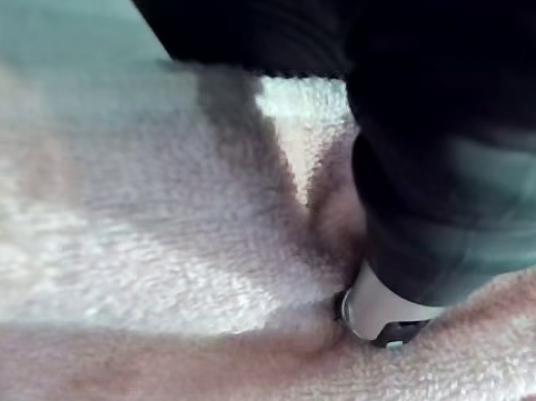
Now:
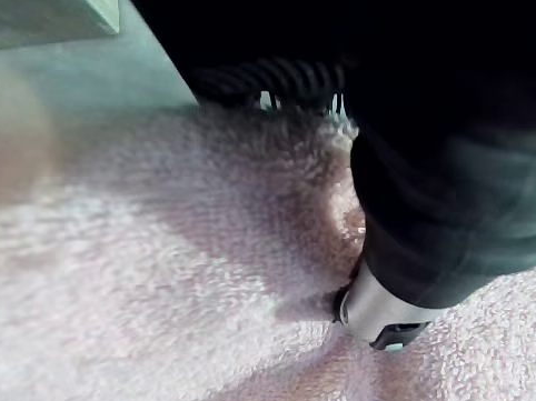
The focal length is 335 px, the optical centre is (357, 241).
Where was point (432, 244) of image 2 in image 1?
on the gripper
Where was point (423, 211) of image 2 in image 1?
on the gripper
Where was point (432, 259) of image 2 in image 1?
on the gripper
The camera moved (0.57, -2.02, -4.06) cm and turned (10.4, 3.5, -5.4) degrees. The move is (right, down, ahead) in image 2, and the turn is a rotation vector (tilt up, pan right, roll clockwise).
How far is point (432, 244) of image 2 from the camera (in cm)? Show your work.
Same point in image 1: it moves with the camera, so can't triangulate
Depth ≈ 6.7 cm
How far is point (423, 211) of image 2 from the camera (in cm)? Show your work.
Same point in image 1: it moves with the camera, so can't triangulate
Depth ≈ 6.4 cm
